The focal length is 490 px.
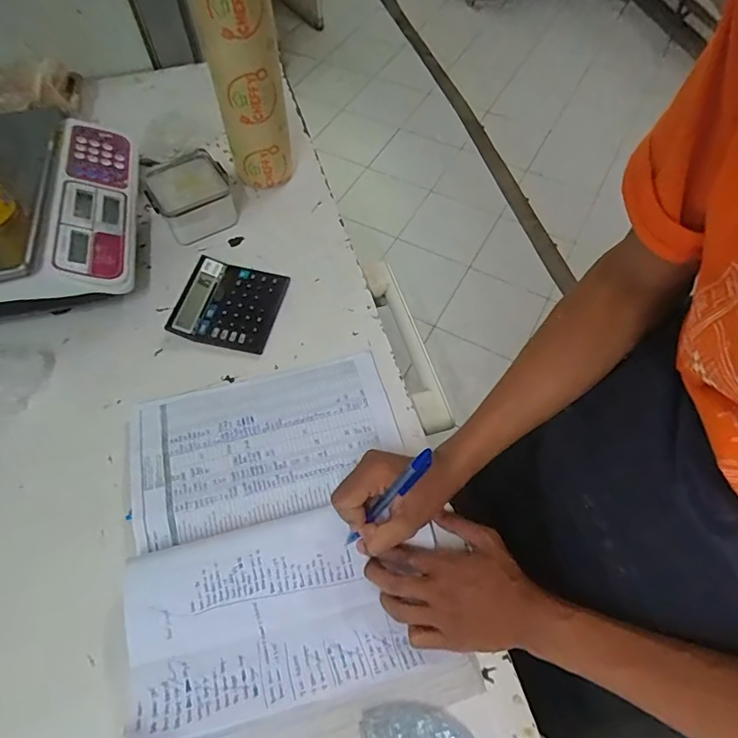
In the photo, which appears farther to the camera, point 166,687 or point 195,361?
point 195,361

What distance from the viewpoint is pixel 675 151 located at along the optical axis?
30.3cm

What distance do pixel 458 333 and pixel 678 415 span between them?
129.6 cm

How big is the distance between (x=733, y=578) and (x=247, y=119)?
28.43 inches

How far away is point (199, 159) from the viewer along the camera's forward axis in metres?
0.716

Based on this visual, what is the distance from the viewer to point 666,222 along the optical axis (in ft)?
1.065

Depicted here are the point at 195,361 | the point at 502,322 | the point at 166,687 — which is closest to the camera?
the point at 166,687

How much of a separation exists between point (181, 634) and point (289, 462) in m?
0.188

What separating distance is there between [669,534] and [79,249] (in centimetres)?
68.5

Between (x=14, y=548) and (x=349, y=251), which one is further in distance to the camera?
(x=349, y=251)

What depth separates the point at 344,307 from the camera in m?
0.666

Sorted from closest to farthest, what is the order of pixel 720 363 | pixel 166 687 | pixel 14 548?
pixel 720 363 → pixel 166 687 → pixel 14 548

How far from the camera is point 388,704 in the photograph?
434 millimetres

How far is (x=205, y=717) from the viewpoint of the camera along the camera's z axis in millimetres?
413

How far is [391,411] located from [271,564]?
0.703 feet

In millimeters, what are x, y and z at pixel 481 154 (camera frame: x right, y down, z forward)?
(477, -909, 2066)

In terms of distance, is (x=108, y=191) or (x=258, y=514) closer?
(x=258, y=514)

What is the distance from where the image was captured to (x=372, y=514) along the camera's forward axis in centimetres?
46.1

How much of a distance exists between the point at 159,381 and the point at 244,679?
33.9cm

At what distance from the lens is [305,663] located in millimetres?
442

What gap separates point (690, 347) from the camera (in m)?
0.319

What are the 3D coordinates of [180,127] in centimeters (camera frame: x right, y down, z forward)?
(-29.8, -38.3, 77.3)

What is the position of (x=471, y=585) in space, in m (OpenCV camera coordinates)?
(0.095, 0.202, 0.455)
